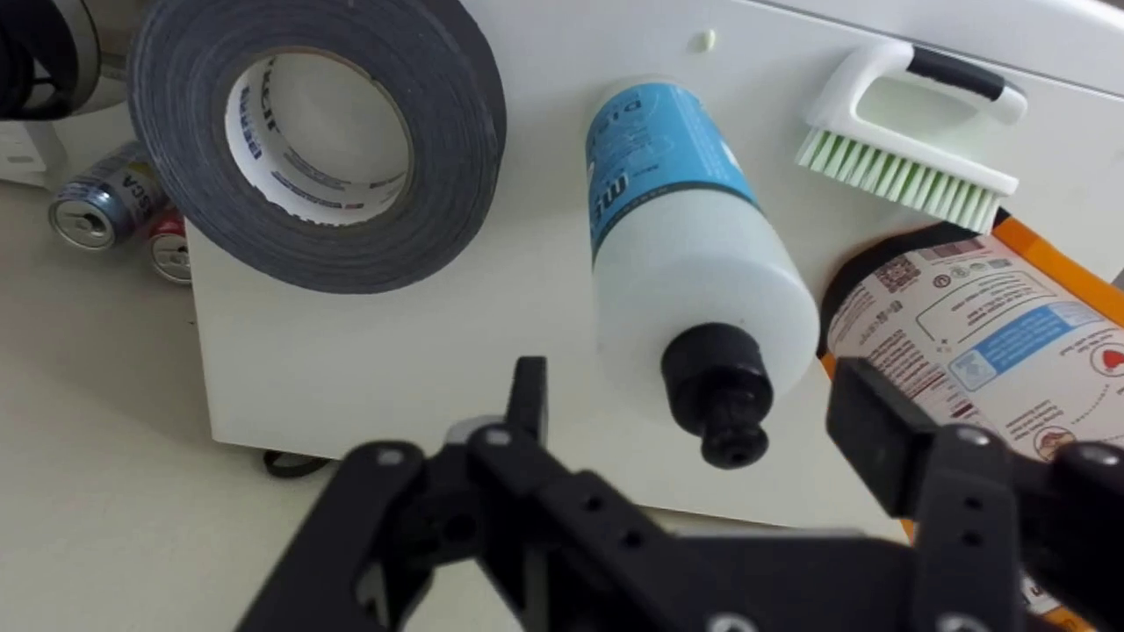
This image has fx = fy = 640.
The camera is 31.2 centimeters above the table.
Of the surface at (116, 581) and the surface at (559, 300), the surface at (116, 581) is higher.
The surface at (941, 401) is 9.4 centimeters above the table.
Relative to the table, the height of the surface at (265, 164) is 2.7 centimeters.
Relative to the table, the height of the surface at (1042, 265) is 5.4 centimeters.
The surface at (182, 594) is 8.7 centimeters above the table.
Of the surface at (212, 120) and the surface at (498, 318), the surface at (498, 318) is lower.
